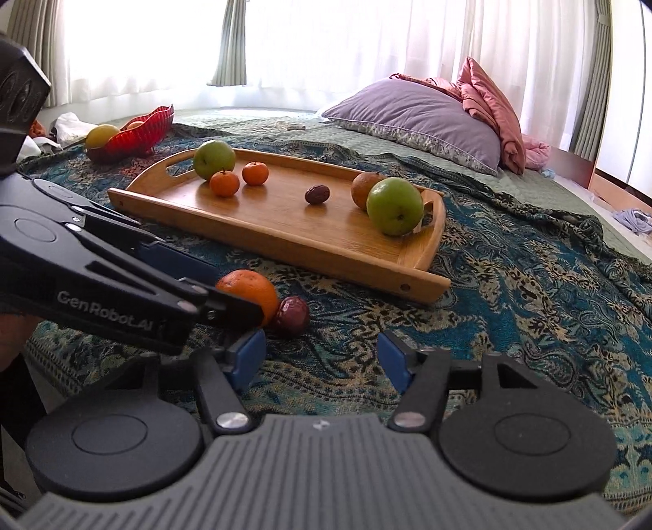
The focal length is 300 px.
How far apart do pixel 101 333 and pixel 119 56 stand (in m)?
1.568

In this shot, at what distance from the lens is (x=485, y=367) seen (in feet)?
0.251

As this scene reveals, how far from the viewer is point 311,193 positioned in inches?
13.36

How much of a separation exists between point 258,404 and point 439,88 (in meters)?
1.242

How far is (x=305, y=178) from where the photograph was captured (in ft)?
1.412

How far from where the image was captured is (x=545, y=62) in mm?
1055

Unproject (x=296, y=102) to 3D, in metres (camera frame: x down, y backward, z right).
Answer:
(-0.985, -1.712, -0.171)

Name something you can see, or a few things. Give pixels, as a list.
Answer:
- orange (249, 292)

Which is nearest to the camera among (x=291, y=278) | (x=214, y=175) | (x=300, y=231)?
(x=291, y=278)

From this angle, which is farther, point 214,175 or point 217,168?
point 217,168

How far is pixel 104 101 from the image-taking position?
99.7cm

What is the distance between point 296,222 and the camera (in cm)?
30.3

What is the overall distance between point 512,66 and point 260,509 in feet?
6.282

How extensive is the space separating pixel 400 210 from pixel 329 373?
174 mm

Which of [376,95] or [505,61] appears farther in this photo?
[505,61]

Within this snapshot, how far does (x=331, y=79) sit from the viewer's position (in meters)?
1.569

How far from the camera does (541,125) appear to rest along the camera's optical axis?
4.059 ft

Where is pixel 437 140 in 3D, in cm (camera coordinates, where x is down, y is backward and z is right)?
(-37.3, -85.0, 35.4)
